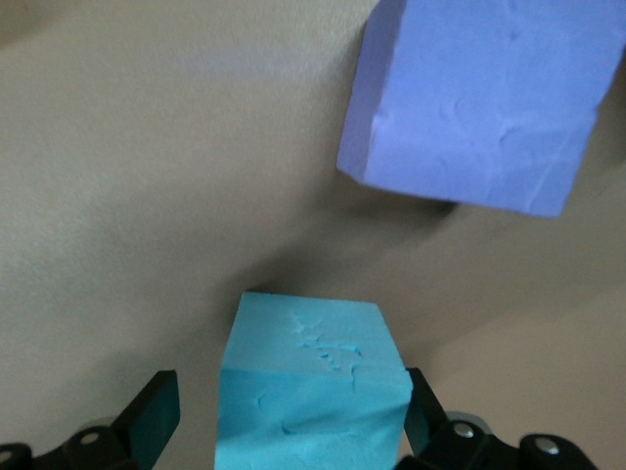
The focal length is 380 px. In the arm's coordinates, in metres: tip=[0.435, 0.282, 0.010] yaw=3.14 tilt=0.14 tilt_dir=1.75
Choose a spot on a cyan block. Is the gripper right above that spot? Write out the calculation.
Cyan block: pixel (316, 386)
Where the gripper would land: (290, 374)
Gap right in the image ≈ 0.010 m
Gap up in the image ≈ 0.024 m (measured in the arm's xy plane; from this camera angle, the point appears below the landing spot)
Image right, in the arm's axes = (cos(yaw), sin(yaw)) = (cos(3.14), sin(3.14)) = (-1.000, 0.002)
Image up, in the arm's axes = (-sin(yaw), cos(yaw)) = (-0.002, -1.000)
Move = gap right · image right + gap up · image up = 0.010 · (-1.000, 0.002) + 0.024 · (-0.002, -1.000) = (-0.010, -0.024) m
Target = tip + move = (0.435, 0.282) + (-0.010, -0.024) = (0.425, 0.258) m
Length of the move = √((-0.010)² + (-0.024)²) = 0.026 m
Lined up (within 0.02 m)? 0.026 ≥ 0.02, so no
